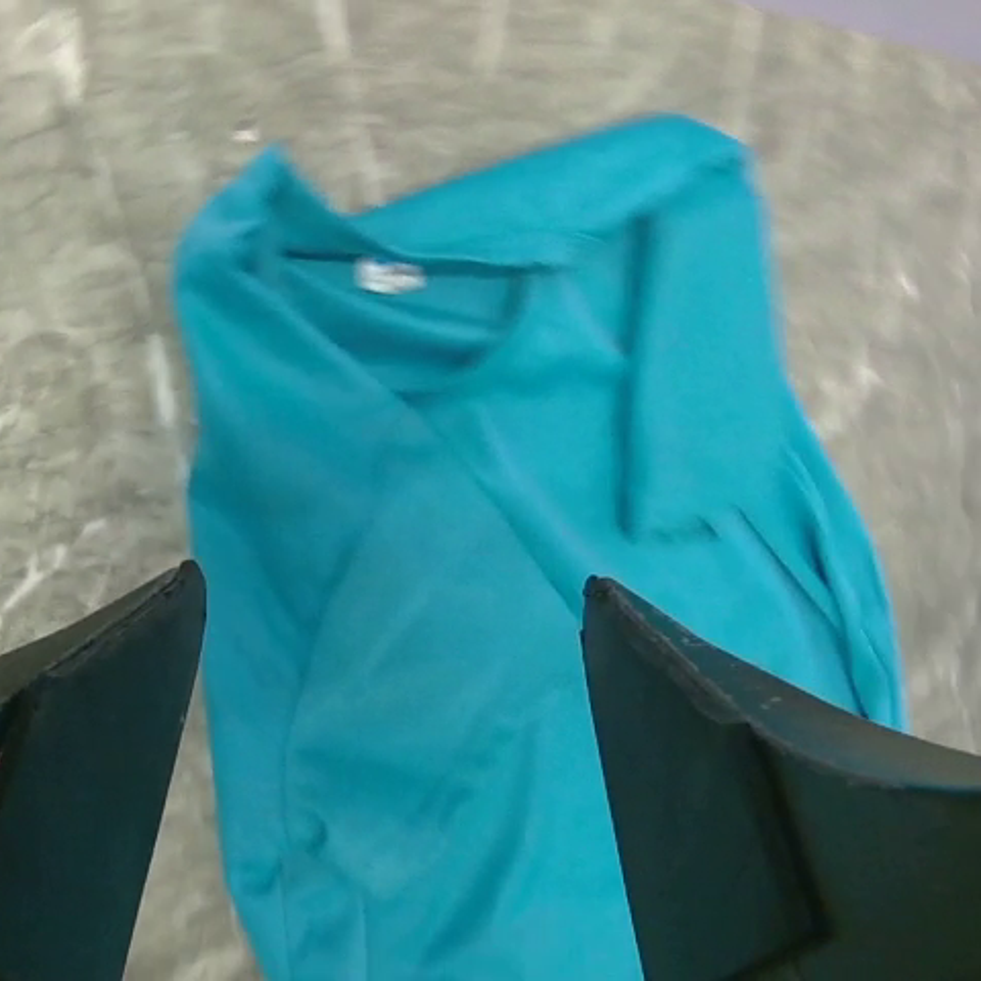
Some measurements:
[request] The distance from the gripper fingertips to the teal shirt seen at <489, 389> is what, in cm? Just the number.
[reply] 19.9
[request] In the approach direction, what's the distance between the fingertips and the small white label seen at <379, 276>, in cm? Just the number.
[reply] 18.2
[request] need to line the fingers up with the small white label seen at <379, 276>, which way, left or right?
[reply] left
